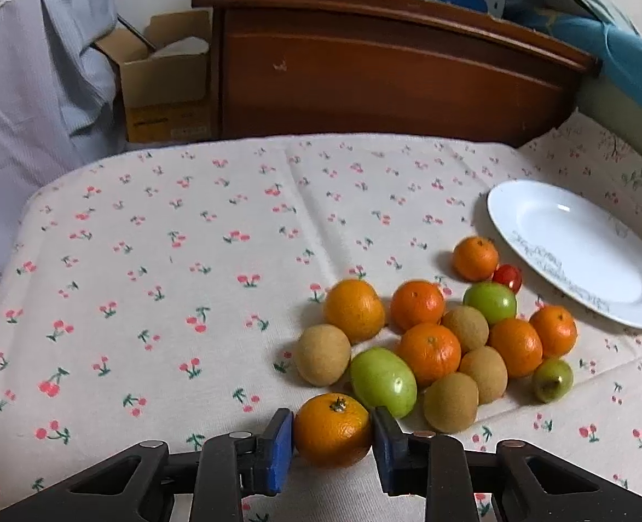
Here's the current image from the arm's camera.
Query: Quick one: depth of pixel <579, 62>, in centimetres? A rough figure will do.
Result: around 40 cm
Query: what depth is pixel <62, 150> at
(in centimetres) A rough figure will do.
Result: around 45 cm
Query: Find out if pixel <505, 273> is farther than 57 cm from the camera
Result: no
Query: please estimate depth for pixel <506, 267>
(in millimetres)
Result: around 254 mm
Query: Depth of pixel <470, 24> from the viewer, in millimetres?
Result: around 371 mm
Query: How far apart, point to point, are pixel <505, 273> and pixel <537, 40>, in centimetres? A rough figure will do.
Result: around 33 cm
